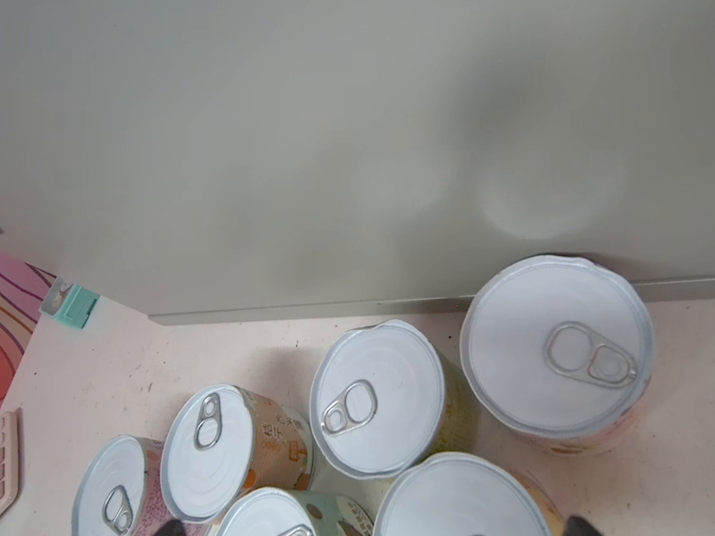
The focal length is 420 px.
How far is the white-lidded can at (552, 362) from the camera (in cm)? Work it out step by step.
Real size ≈ 7.3 cm
Opposite edges: (518, 432), (601, 266)
Size in pixels = √((601 − 518)² + (432 − 266)²) = 186 px
Depth = focal length × real size ÷ size in pixels = 420 × 7.3 ÷ 186 = 16.5 cm
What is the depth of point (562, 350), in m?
0.172
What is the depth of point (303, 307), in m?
0.312
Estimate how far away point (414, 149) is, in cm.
14.8
